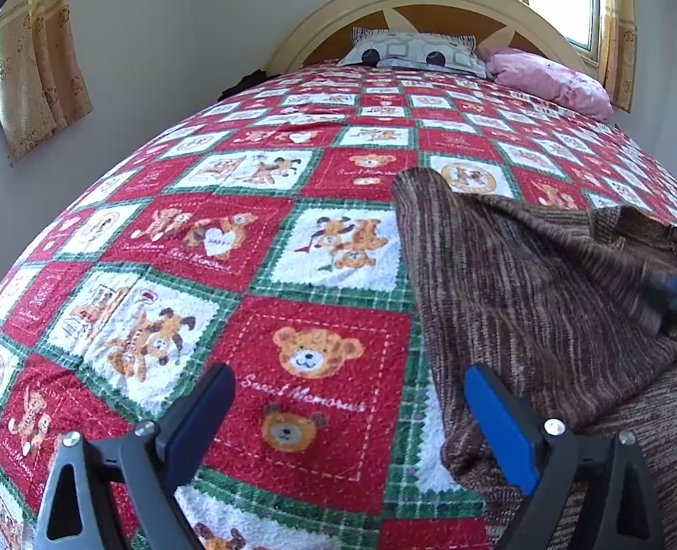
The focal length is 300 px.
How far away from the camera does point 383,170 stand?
9.82 inches

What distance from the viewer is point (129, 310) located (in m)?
0.151

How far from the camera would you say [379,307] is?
0.483ft

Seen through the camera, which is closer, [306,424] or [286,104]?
[306,424]

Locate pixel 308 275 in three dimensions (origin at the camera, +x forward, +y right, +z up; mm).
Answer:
(166, -17, 0)

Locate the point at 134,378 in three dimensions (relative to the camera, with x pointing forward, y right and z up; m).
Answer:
(0.119, -0.106, -0.052)

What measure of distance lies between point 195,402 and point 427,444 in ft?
0.279

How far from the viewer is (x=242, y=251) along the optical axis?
18.5cm

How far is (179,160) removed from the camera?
12.74 inches

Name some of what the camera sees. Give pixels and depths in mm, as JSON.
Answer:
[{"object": "pink pillow", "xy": [549, 80], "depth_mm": 748}, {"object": "grey patterned pillow", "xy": [414, 52], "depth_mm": 934}, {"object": "brown striped knit garment", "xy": [525, 283], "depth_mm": 134}]

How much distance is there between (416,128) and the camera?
342 mm

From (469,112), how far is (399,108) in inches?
5.31

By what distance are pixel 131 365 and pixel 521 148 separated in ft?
1.481

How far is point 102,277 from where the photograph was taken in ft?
0.565

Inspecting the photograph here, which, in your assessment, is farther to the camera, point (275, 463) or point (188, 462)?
point (275, 463)

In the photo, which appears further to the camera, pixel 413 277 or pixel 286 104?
pixel 286 104

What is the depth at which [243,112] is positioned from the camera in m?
0.485

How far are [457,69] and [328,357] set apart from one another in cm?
126.0
